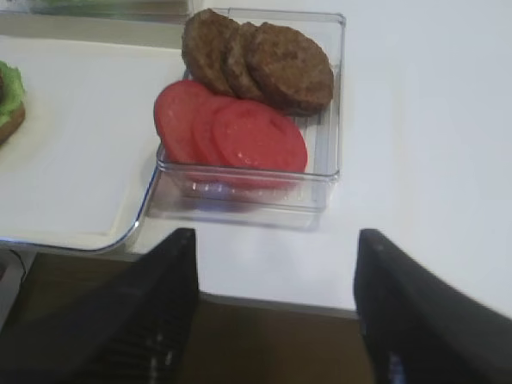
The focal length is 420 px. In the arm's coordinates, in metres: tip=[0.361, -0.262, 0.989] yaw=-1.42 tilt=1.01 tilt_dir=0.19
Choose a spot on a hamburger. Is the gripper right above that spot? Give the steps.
Hamburger: at (12, 91)
Spot straight below the gripper: (290, 377)
Offset right in the picture ≈ -0.238 m
Offset up in the picture ≈ 0.223 m
Picture right, in the arm's axes = (cos(yaw), sin(yaw)) = (cos(-1.42), sin(-1.42)) = (0.150, -0.989)
Picture up, in the arm's axes = (-sin(yaw), cos(yaw)) = (0.989, 0.150)
Move = offset right × picture right + offset up × picture up = -0.238 × (0.150, -0.989) + 0.223 × (0.989, 0.150) = (0.185, 0.269) m
New position = tip + move = (0.361, -0.262) + (0.185, 0.269) = (0.546, 0.007) m
Length of the move = √(0.185² + 0.269²) = 0.326 m
Lined up (within 0.02 m)? 0.326 ≥ 0.02, so no
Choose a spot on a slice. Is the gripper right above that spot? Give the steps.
Slice: at (181, 102)
Spot straight below the gripper: (290, 377)
Offset right in the picture ≈ -0.079 m
Offset up in the picture ≈ 0.183 m
Picture right, in the arm's axes = (cos(yaw), sin(yaw)) = (cos(-1.42), sin(-1.42)) = (0.150, -0.989)
Picture up, in the arm's axes = (-sin(yaw), cos(yaw)) = (0.989, 0.150)
Move = offset right × picture right + offset up × picture up = -0.079 × (0.150, -0.989) + 0.183 × (0.989, 0.150) = (0.169, 0.106) m
New position = tip + move = (0.361, -0.262) + (0.169, 0.106) = (0.530, -0.156) m
Length of the move = √(0.169² + 0.106²) = 0.199 m
Lined up (within 0.02 m)? 0.199 ≥ 0.02, so no
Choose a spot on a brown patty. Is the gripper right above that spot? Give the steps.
Brown patty: at (207, 31)
Spot straight below the gripper: (290, 377)
Offset right in the picture ≈ -0.066 m
Offset up in the picture ≈ 0.269 m
Picture right, in the arm's axes = (cos(yaw), sin(yaw)) = (cos(-1.42), sin(-1.42)) = (0.150, -0.989)
Picture up, in the arm's axes = (-sin(yaw), cos(yaw)) = (0.989, 0.150)
Move = offset right × picture right + offset up × picture up = -0.066 × (0.150, -0.989) + 0.269 × (0.989, 0.150) = (0.256, 0.106) m
New position = tip + move = (0.361, -0.262) + (0.256, 0.106) = (0.617, -0.156) m
Length of the move = √(0.256² + 0.106²) = 0.277 m
Lined up (within 0.02 m)? 0.277 ≥ 0.02, so no
